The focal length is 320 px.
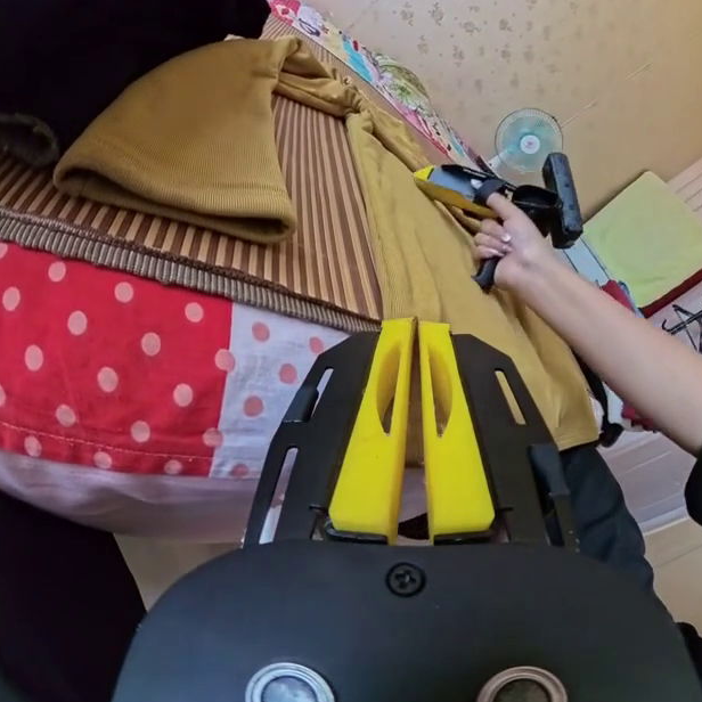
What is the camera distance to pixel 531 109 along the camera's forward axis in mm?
1064

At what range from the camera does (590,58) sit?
0.88 m

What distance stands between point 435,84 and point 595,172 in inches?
51.32

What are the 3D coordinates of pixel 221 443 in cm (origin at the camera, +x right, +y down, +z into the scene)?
(-5.6, 4.0, 13.2)

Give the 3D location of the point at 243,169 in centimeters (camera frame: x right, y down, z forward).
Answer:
(-6.7, -10.2, 16.5)

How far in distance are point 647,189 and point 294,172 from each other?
261.9 cm

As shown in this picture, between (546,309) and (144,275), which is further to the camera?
(546,309)

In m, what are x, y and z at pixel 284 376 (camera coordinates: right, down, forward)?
(-0.031, 0.012, 0.147)

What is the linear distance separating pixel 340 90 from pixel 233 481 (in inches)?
17.56

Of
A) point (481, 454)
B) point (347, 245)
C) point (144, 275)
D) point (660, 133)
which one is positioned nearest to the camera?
point (481, 454)

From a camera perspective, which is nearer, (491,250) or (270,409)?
(270,409)

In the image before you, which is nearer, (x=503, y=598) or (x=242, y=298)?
(x=503, y=598)

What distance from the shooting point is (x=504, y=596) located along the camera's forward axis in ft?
0.14

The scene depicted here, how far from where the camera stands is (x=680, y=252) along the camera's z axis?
1.26 meters

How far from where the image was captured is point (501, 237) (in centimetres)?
30.2

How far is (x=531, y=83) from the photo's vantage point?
1086mm

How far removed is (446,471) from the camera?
2.76 inches

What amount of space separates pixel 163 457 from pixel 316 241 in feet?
0.48

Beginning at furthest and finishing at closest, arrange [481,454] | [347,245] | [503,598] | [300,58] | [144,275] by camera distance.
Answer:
[300,58] → [347,245] → [144,275] → [481,454] → [503,598]

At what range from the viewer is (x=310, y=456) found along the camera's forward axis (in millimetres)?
78

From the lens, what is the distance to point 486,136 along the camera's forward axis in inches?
54.12

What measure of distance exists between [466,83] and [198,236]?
168.2 cm

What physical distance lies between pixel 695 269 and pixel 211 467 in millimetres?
2491
